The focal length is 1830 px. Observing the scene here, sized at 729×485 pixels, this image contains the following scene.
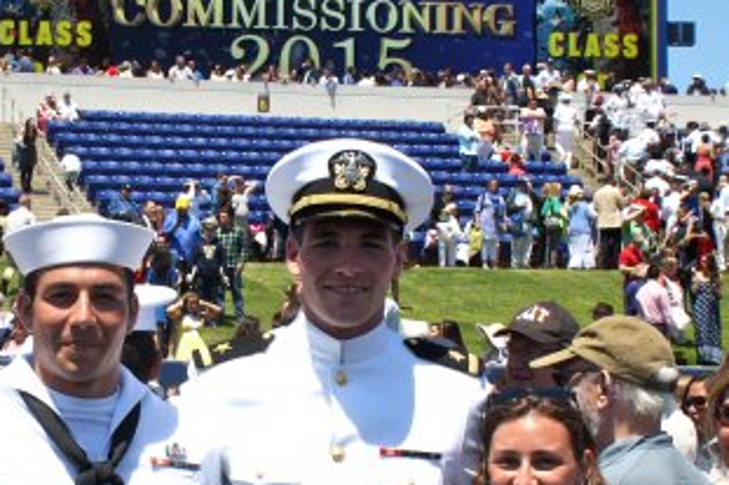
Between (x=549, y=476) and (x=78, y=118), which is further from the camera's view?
(x=78, y=118)

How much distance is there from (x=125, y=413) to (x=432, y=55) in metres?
42.3

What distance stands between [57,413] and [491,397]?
954 millimetres

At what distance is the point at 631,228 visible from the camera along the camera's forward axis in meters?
30.9

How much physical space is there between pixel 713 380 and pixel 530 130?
34.0m

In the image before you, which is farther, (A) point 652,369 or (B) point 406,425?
(A) point 652,369

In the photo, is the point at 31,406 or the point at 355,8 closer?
the point at 31,406

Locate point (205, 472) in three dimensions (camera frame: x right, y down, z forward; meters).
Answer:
(-0.34, 0.49, 3.85)

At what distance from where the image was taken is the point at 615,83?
45.0m

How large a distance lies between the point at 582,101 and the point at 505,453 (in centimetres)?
3701

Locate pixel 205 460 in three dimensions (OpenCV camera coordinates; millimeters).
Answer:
(-337, 463, 3868)

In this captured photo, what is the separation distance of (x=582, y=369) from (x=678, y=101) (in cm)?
3873

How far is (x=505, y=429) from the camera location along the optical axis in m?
3.90

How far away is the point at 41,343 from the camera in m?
3.76

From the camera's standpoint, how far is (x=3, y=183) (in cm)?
3210

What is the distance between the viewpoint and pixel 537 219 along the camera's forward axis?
104ft

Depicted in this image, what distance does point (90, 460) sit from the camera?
12.0ft

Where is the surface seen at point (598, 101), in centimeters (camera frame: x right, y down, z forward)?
(506, -304, 4082)

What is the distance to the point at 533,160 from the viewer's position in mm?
37672

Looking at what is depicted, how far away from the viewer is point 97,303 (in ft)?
12.2

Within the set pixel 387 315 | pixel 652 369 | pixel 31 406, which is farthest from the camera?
pixel 652 369

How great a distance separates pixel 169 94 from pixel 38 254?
36.6 meters

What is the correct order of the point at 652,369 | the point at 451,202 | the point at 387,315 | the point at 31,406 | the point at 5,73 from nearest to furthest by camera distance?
the point at 31,406
the point at 387,315
the point at 652,369
the point at 451,202
the point at 5,73
